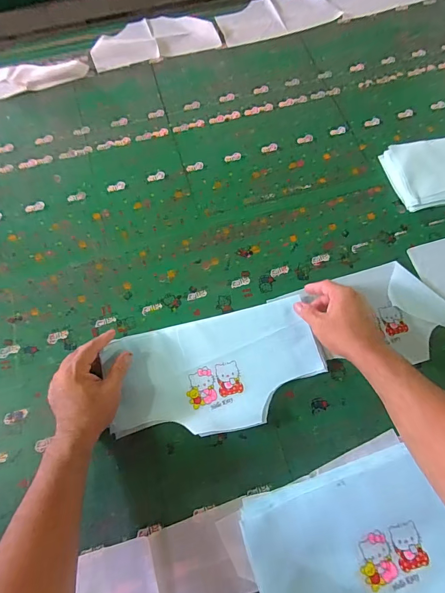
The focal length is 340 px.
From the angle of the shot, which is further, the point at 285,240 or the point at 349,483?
the point at 285,240

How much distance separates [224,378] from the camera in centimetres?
51.0

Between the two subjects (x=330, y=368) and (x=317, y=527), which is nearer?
(x=317, y=527)

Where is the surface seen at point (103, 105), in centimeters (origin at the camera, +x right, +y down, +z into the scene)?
(-24.9, -40.2, 71.3)

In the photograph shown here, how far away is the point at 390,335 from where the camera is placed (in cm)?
54.4

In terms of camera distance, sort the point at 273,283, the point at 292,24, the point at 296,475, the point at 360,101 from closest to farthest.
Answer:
the point at 296,475
the point at 273,283
the point at 360,101
the point at 292,24

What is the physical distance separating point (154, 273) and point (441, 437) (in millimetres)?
452

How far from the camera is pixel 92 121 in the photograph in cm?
69.8

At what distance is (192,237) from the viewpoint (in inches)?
23.80

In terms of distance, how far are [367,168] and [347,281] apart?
0.808 ft

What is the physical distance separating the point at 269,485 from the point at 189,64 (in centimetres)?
84.0

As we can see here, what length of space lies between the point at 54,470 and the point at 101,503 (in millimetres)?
111

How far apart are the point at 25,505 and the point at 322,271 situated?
0.518m

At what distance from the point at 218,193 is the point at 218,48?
0.392 meters

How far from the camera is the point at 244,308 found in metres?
0.563

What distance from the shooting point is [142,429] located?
0.493 meters

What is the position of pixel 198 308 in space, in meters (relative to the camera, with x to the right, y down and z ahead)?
(-0.040, 0.020, 0.560)

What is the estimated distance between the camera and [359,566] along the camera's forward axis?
1.341 ft

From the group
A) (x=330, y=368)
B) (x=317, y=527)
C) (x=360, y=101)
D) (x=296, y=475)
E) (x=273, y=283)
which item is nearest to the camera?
(x=317, y=527)

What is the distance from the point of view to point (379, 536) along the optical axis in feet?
1.375

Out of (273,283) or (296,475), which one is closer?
(296,475)

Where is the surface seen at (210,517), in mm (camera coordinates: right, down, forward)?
(-16, 300, 460)

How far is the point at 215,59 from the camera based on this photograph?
75.9cm
